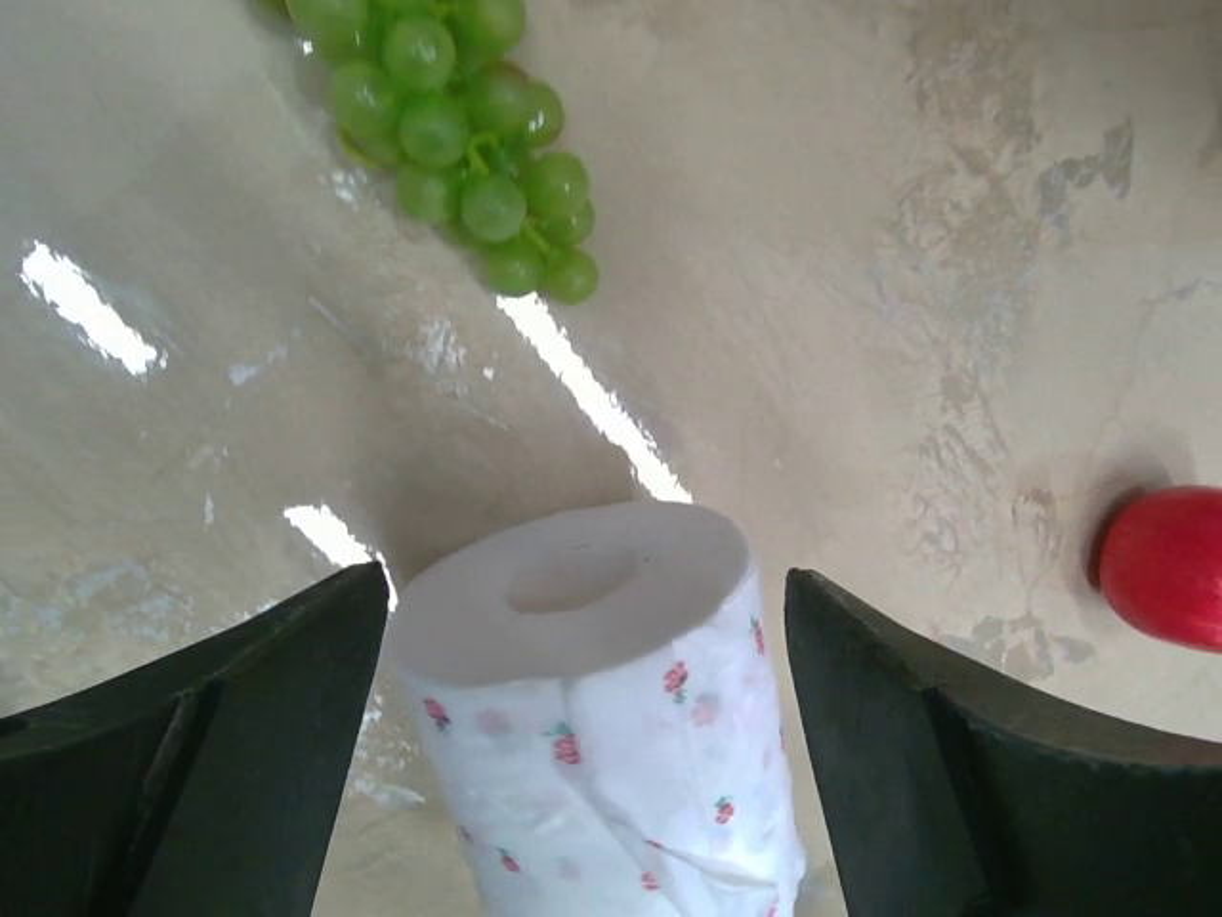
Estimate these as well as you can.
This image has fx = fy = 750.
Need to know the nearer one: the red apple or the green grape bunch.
The green grape bunch.

